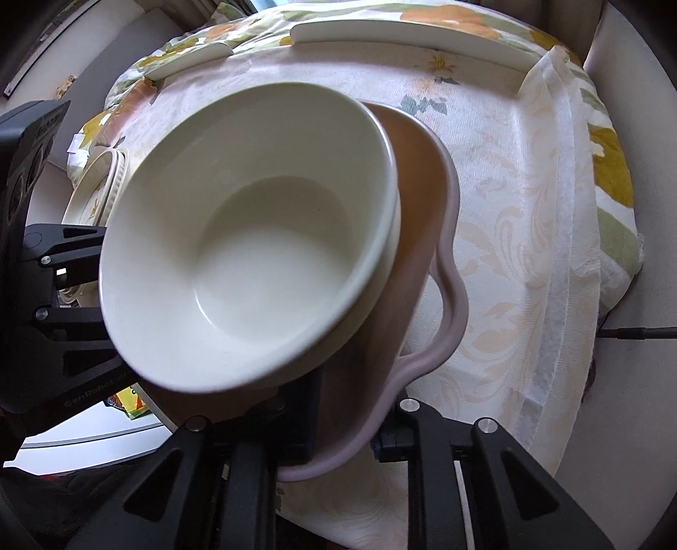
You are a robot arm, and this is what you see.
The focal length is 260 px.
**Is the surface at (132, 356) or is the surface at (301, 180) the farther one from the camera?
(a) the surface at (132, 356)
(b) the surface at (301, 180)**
(b) the surface at (301, 180)

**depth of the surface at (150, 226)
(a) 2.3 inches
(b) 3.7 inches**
(b) 3.7 inches

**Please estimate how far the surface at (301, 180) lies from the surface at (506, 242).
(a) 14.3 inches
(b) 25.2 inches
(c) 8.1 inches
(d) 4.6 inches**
(d) 4.6 inches

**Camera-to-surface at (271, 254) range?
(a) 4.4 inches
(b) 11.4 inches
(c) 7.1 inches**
(a) 4.4 inches

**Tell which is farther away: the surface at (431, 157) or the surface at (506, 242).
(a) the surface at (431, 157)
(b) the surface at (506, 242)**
(b) the surface at (506, 242)

